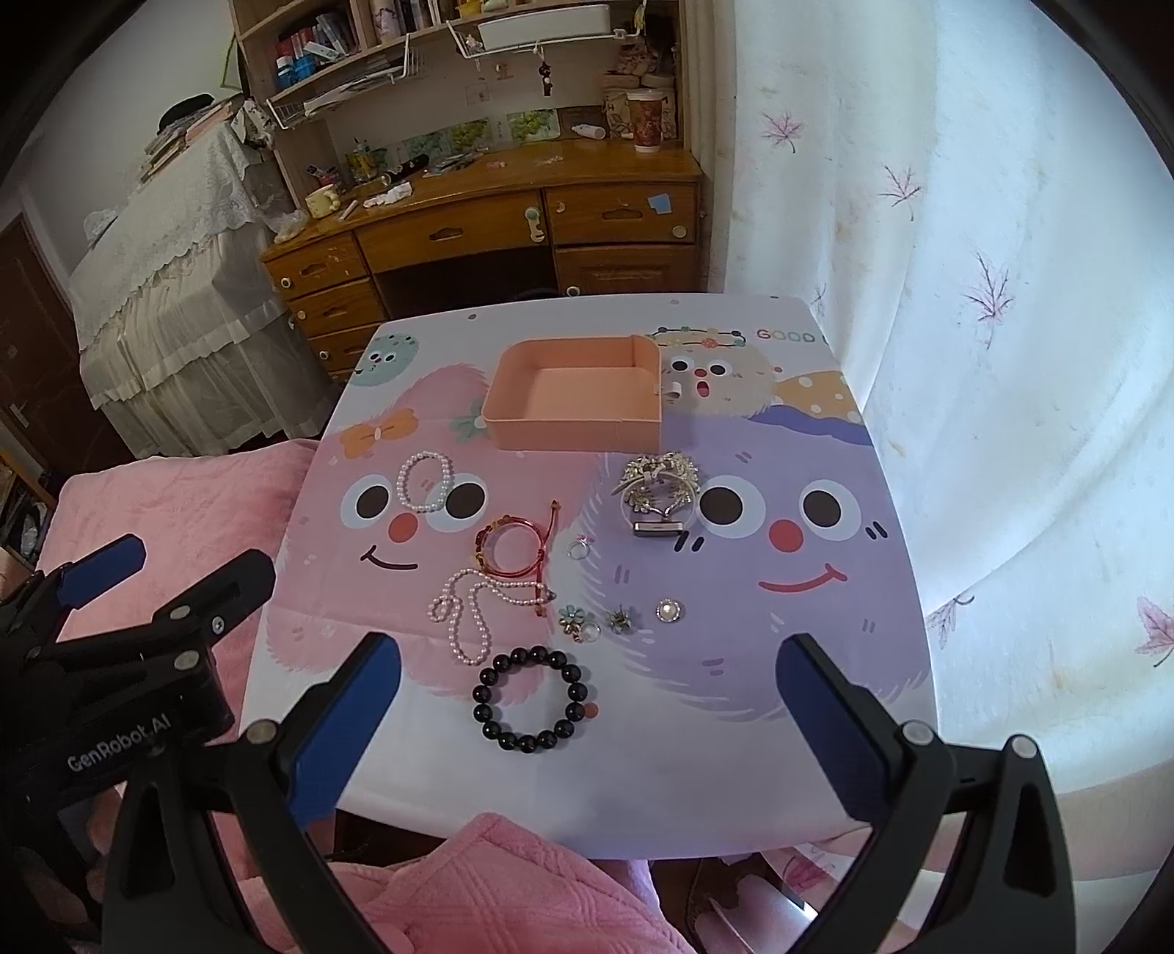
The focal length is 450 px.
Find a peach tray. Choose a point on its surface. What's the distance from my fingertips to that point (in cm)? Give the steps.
Where the fingertips would meet: pixel (592, 629), depth ≈ 12.9 cm
Peach tray: pixel (513, 425), depth ≈ 43.1 cm
Forward = object depth - fingertip depth = 43.1 - 12.9 = 30.2 cm
Right of the fingertips ≈ -7.5 cm
Down from the fingertips ≈ -11.4 cm
Straight-line distance = sqrt(forward^2 + right^2 + down^2) = sqrt(30.2^2 + (-7.5)^2 + (-11.4)^2) = 33.1 cm
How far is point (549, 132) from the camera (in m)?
1.052
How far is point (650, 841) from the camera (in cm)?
26.4
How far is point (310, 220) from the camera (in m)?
0.925
